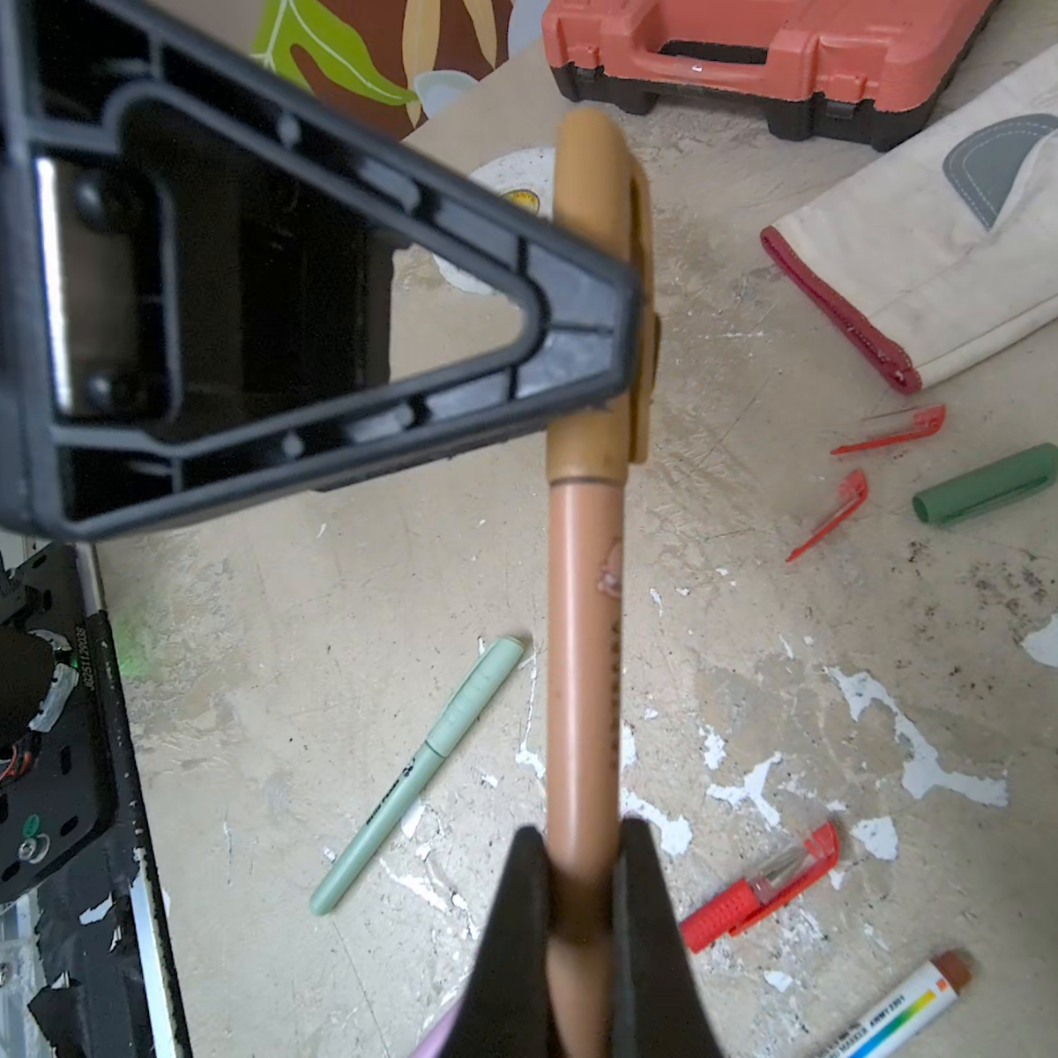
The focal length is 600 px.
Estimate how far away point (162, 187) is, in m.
0.078
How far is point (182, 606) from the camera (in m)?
0.359
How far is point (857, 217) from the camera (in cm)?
32.6
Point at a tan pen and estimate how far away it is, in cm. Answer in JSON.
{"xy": [598, 443], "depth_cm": 8.4}
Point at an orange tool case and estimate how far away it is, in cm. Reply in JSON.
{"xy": [845, 68], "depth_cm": 32.7}
